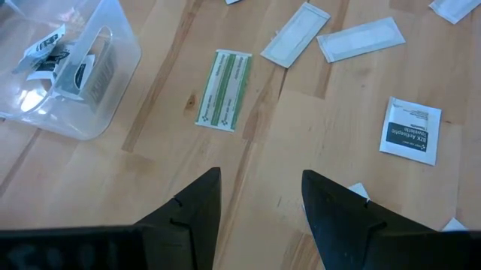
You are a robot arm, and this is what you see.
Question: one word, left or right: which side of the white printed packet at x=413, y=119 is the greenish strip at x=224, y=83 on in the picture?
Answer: left

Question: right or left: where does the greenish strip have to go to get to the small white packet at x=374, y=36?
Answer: right

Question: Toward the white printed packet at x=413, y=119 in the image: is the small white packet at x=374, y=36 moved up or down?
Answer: down

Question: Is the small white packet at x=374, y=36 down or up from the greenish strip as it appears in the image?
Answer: up

